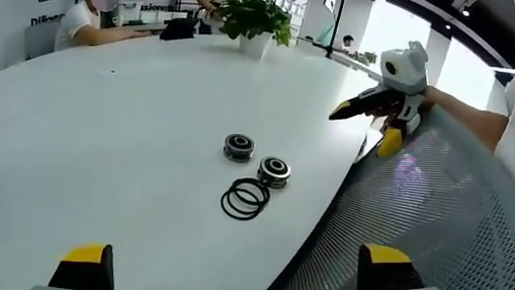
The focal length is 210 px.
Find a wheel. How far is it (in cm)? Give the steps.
Pixel: (239, 146)
Edge pixels: (224, 148), (253, 148)
Span in pixels = 253 - 224 = 29 px
Physical span: about 4.0 cm
Distance from the camera = focal length * physical span / span in pixels = 210 * 4.0 / 29 = 29.0 cm
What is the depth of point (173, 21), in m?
0.915
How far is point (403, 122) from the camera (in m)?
0.239
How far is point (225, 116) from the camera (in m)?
0.391
